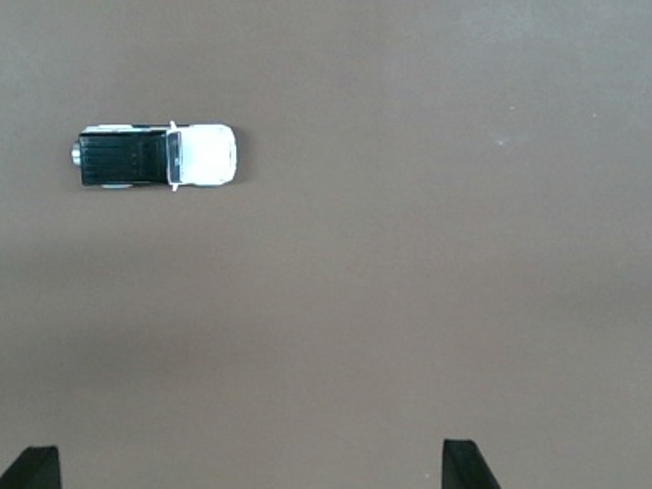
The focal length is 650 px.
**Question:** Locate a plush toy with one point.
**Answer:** no plush toy in view

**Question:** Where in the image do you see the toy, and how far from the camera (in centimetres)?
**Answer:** (160, 155), 51.2 cm

